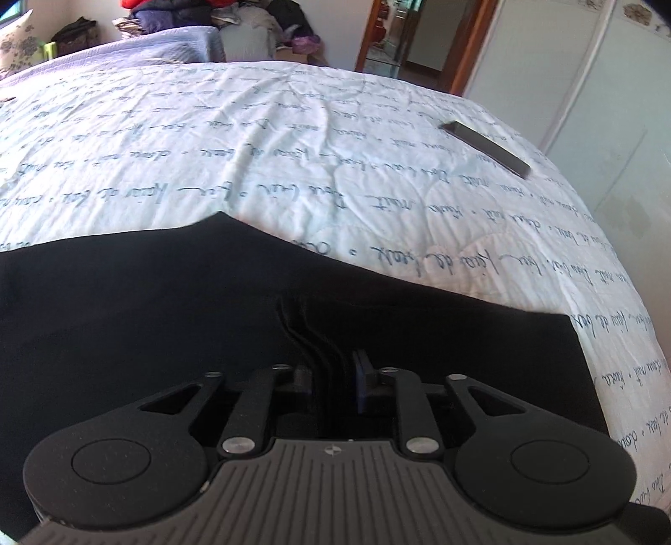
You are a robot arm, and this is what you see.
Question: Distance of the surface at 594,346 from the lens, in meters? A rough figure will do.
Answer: 0.22 m

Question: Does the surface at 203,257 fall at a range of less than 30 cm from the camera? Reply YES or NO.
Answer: YES

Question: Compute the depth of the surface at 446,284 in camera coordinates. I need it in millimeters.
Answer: 230 mm

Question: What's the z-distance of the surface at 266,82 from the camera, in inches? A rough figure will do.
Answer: 17 in

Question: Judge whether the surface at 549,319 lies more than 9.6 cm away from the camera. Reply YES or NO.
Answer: YES

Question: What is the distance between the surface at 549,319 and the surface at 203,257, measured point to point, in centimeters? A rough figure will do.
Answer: 27 cm

